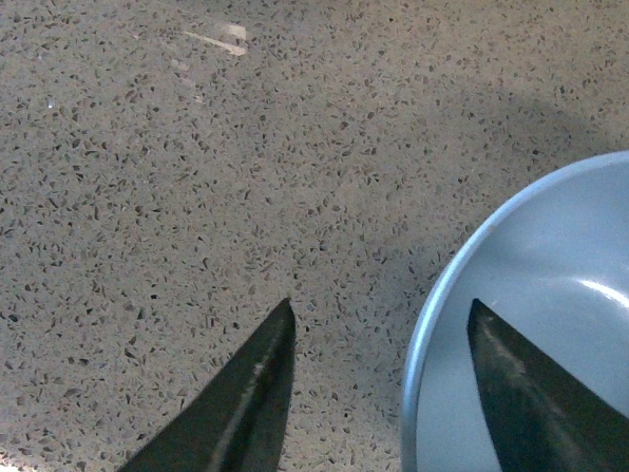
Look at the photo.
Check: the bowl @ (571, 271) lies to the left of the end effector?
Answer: No.
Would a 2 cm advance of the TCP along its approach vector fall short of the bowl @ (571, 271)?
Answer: Yes.
